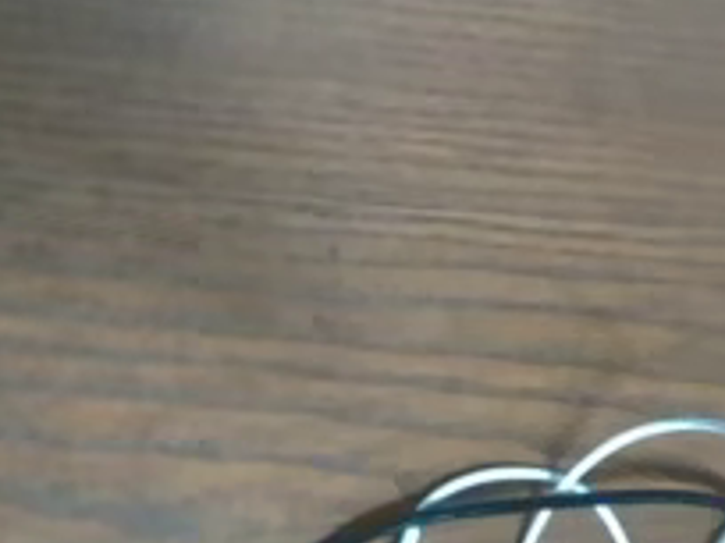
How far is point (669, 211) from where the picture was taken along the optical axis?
39.7cm

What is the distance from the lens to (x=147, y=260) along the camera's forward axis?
0.326m

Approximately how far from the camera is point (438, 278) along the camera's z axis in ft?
1.171

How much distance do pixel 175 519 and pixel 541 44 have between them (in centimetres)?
20.1

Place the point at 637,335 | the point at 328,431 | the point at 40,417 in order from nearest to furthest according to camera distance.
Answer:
1. the point at 40,417
2. the point at 328,431
3. the point at 637,335

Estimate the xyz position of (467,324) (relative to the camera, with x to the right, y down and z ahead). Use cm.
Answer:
(3.3, 1.7, 35.5)

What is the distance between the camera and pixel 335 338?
1.112 feet

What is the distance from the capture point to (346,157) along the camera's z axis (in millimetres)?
357

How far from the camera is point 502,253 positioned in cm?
36.7

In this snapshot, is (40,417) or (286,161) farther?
(286,161)

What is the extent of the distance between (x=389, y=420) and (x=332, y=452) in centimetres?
2.0

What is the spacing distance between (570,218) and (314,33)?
10.0 centimetres

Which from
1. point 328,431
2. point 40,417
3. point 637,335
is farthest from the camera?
point 637,335

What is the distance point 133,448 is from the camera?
12.15 inches

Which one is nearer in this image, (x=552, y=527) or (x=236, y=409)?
(x=236, y=409)

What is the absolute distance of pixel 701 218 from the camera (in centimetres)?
40.0

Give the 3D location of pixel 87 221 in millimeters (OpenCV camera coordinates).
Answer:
(-74, -13, 323)

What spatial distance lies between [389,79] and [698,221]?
12.0 cm

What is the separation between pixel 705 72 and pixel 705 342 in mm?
101

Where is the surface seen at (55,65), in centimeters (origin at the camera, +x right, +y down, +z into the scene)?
(-8.4, -5.6, 33.3)

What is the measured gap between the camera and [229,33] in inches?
13.97

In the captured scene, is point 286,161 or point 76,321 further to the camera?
point 286,161

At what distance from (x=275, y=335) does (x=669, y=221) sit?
14.9cm
